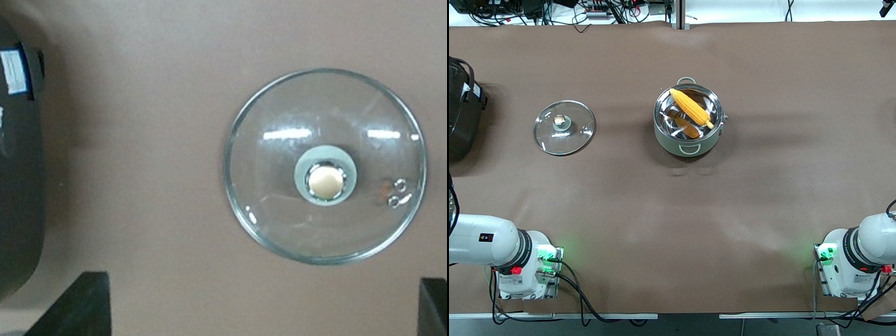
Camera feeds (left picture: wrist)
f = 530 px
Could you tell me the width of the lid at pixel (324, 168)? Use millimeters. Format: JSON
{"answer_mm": 241}
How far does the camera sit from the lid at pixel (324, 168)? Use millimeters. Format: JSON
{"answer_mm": 576}
